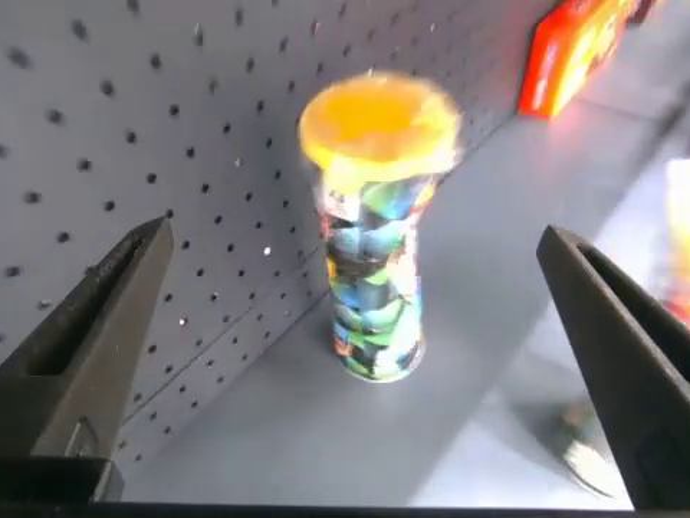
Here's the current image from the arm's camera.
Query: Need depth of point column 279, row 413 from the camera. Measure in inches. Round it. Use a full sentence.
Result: Point column 279, row 413 has a depth from the camera of 14 inches.
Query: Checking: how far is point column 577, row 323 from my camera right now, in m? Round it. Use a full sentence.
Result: The z-distance from the camera to point column 577, row 323 is 0.11 metres.
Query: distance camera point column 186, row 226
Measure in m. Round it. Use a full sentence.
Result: The estimated depth of point column 186, row 226 from the camera is 0.27 metres.
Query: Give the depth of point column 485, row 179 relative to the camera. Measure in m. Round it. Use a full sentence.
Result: Point column 485, row 179 has a depth from the camera of 0.52 metres.
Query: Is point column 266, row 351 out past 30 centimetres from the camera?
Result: Yes.
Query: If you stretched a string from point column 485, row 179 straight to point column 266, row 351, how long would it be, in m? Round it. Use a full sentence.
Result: The direct distance between point column 485, row 179 and point column 266, row 351 works out to 0.30 metres.
